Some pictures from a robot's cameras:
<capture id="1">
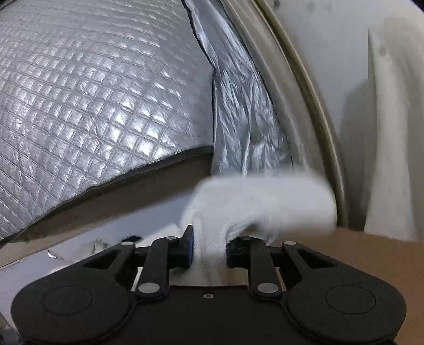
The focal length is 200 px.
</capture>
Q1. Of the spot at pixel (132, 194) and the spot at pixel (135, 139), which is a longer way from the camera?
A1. The spot at pixel (132, 194)

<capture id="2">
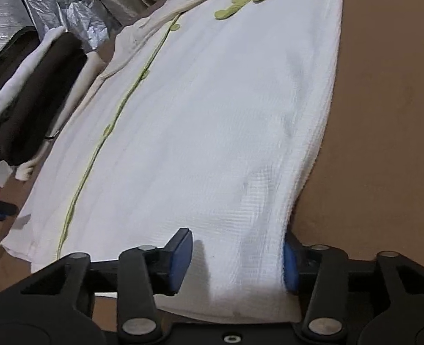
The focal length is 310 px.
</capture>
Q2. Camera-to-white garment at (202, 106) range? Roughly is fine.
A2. 25 cm

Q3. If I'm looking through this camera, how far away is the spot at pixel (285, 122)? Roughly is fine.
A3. 18 cm

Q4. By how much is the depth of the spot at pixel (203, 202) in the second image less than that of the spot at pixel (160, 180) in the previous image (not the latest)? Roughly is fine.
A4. 61 cm

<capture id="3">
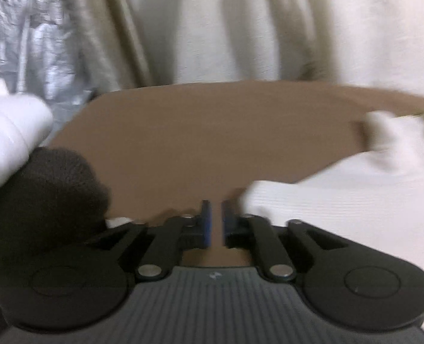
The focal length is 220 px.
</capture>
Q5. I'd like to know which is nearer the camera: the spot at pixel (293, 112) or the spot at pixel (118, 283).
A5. The spot at pixel (118, 283)

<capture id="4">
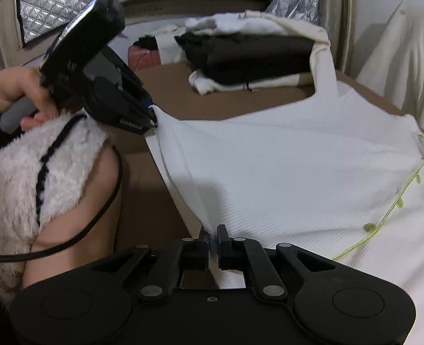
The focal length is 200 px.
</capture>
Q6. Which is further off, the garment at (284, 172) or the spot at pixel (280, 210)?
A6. The garment at (284, 172)

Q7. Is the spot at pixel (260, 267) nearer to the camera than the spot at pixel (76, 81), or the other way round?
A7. The spot at pixel (260, 267)

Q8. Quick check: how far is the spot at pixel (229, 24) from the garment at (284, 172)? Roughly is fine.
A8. 34 cm

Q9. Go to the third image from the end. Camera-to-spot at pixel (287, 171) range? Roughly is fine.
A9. 15 cm

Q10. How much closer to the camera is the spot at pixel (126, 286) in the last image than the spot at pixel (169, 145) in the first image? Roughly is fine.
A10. 60 cm

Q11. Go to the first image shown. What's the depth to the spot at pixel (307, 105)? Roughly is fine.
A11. 83 cm

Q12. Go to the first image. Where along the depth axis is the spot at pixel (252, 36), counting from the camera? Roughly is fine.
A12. 78 cm

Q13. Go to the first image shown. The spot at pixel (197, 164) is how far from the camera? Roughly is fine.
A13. 84 cm

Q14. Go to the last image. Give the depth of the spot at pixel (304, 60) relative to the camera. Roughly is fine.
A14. 42 cm

